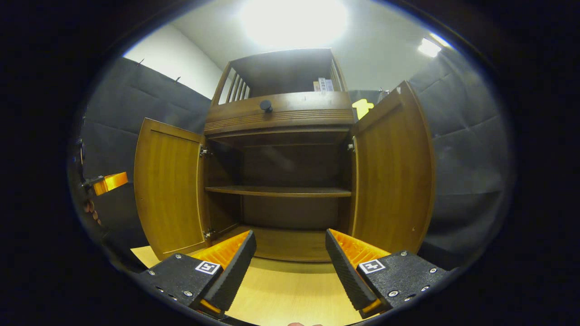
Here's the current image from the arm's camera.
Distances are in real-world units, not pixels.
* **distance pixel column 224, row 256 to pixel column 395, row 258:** 5 in
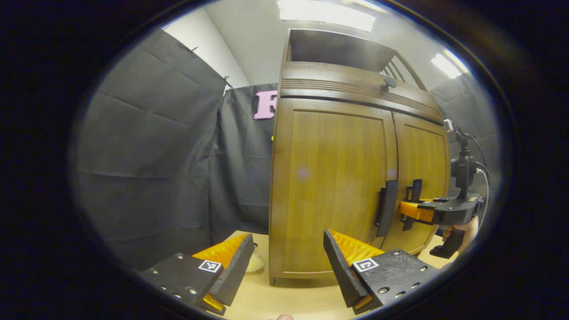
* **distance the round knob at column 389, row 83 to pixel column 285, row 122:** 10 in
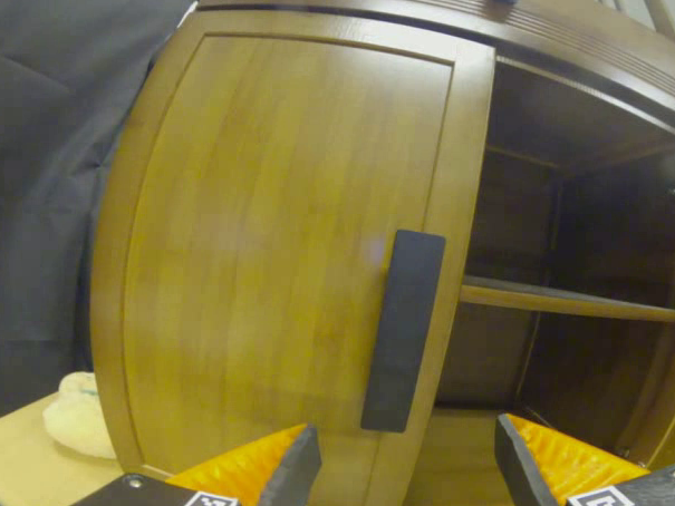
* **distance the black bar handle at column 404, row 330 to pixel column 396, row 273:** 1 in
